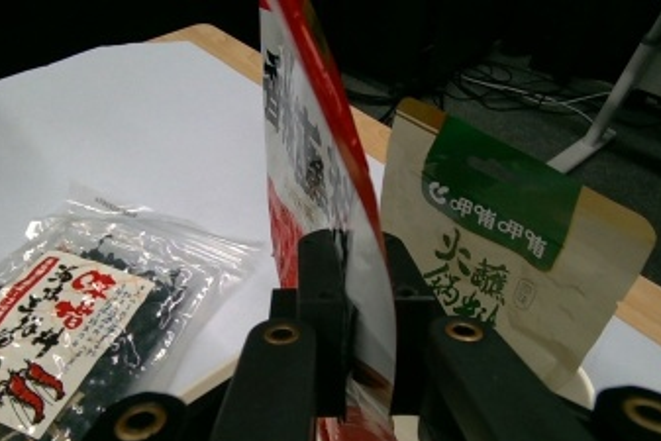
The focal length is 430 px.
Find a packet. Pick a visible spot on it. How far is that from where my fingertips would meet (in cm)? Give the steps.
Where the fingertips would meet: at (343, 260), depth ~ 11.2 cm
Packet: at (530, 249), depth ~ 18.2 cm
Forward = object depth - fingertip depth = 18.2 - 11.2 = 7.0 cm
Right of the fingertips ~ 8.6 cm
Down from the fingertips ~ 0.0 cm
Distance = sqrt(forward**2 + right**2 + down**2) = sqrt(7.0**2 + 8.6**2 + 0.0**2) = 11.1 cm
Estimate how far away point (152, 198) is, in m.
0.405
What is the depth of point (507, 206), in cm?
18.2
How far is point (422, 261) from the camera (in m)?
0.245
